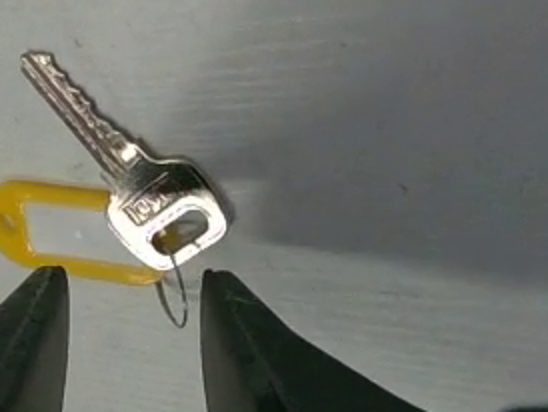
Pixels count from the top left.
Depth-wise, point (355, 229) or point (141, 275): which comes first?
Answer: point (355, 229)
distance camera point (439, 9)
Use centimetres. Roughly is fine.
Answer: 12
Could you tell me how far apart point (253, 107) and point (57, 173) really are in centimetres? Roughly is fine.
Answer: 5
